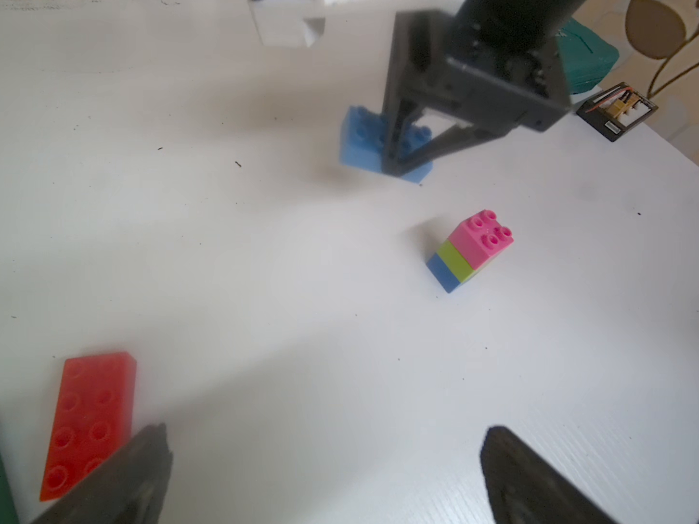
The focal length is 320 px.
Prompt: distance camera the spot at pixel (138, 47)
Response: 33.8 centimetres.

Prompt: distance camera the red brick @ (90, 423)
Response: 16.0 centimetres.

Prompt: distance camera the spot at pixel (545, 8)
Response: 14.2 centimetres.

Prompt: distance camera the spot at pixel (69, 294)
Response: 20.2 centimetres.

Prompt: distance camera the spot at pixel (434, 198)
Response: 33.7 centimetres.

